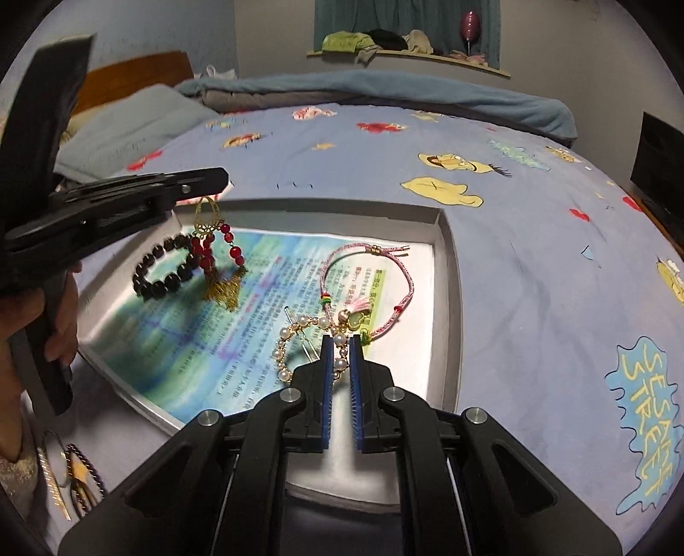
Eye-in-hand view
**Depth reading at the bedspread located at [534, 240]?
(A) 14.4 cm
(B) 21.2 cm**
B

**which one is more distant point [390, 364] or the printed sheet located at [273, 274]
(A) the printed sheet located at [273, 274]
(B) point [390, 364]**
A

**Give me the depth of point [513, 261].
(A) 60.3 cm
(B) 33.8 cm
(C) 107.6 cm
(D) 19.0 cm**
D

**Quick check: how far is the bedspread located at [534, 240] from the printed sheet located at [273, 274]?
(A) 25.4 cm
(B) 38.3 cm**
A

